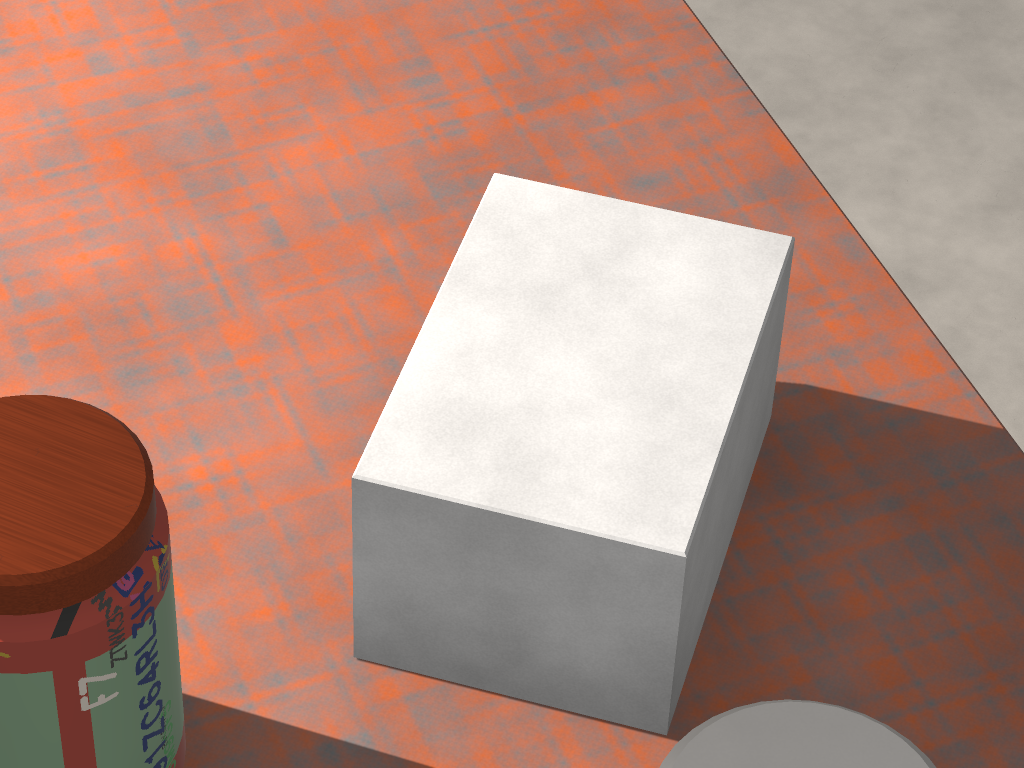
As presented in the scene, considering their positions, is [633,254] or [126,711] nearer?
[126,711]

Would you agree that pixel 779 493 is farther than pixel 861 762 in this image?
Yes

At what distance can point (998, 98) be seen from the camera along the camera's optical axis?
210.9 cm

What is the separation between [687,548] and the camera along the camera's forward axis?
30.39 inches

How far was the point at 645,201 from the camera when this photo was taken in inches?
39.13

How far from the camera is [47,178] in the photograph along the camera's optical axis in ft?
3.257

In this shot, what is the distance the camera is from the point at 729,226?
2.843 feet

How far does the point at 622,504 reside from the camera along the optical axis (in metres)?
0.782

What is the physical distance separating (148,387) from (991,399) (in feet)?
3.460

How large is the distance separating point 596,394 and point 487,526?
0.055 metres

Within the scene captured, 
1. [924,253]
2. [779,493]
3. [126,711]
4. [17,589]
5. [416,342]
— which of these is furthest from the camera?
[924,253]

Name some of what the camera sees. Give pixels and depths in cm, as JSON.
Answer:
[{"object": "box", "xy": [569, 451], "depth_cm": 79.6}]

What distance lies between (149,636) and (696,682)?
178 mm

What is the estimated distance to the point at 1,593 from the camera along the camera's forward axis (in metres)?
0.708

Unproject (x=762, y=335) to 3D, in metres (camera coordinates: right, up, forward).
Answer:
(0.073, 0.014, 0.835)

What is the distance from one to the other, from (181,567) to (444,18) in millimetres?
287

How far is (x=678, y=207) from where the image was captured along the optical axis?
3.255 ft

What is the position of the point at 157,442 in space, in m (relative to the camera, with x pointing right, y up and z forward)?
(-0.112, -0.019, 0.903)
